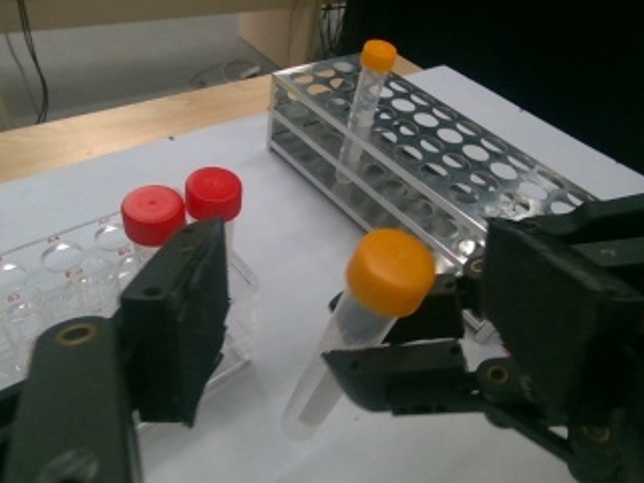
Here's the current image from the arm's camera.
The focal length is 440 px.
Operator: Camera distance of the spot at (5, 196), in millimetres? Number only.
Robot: 307
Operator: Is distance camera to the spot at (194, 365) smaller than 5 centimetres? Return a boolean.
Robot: false
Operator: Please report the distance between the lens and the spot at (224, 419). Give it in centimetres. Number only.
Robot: 22.6
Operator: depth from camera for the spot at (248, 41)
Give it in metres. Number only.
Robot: 2.251
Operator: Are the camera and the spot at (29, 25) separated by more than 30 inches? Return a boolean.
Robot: true
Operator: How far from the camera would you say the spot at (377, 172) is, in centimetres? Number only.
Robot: 31.4
